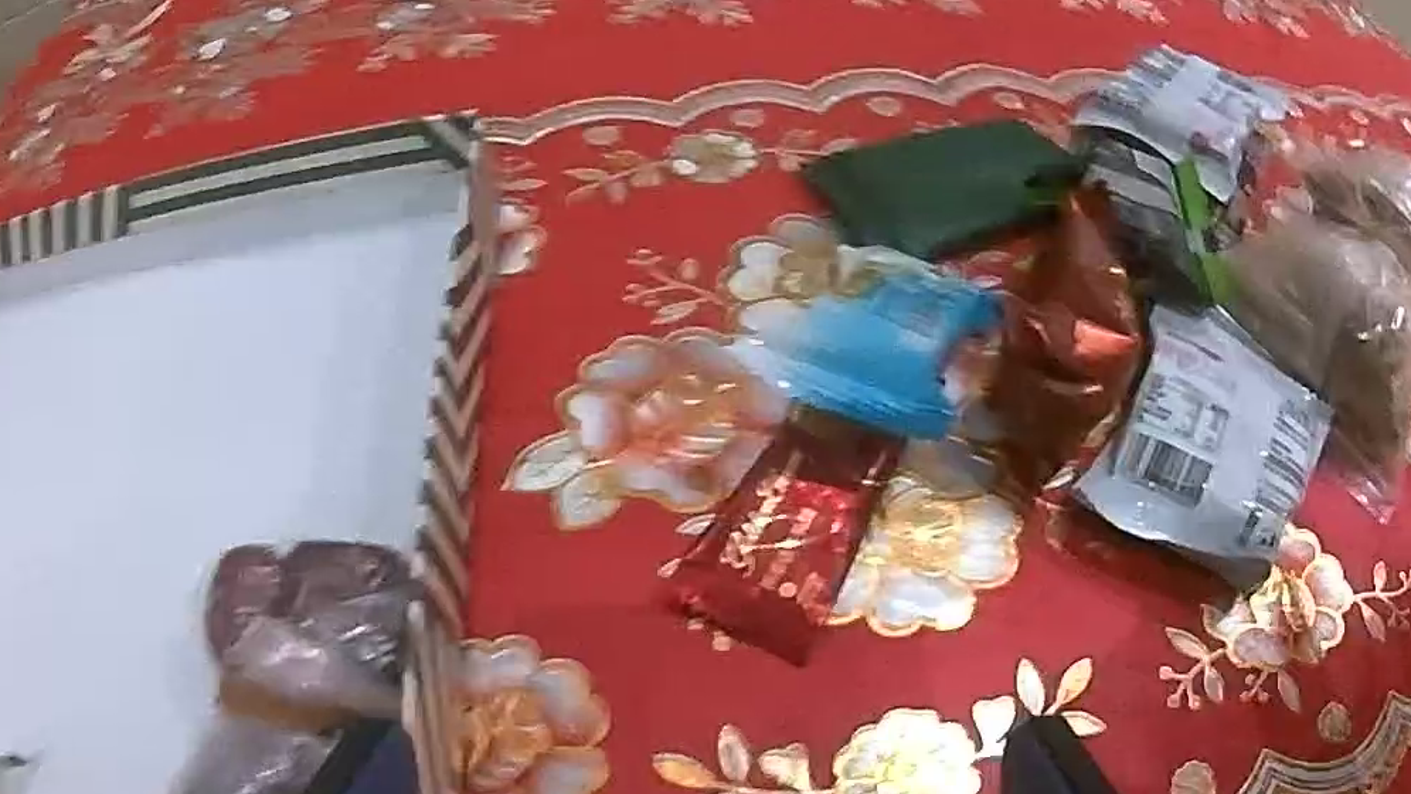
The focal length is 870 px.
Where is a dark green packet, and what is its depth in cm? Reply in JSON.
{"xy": [973, 183], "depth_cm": 24.8}
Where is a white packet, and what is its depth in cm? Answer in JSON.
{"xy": [1210, 458], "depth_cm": 18.7}
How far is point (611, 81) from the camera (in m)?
0.290
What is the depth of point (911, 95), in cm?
28.5
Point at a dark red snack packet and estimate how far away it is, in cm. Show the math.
Position in the image: (761, 574)
Opposite edges: (728, 497), (855, 555)
Size in the image = √((855 - 728)² + (555 - 497)²) = 140 px
Physical size ≈ 3.1 cm
Distance = focal length × physical size / size in the image = 870 × 3.1 / 140 = 19.3 cm
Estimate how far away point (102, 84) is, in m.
0.325
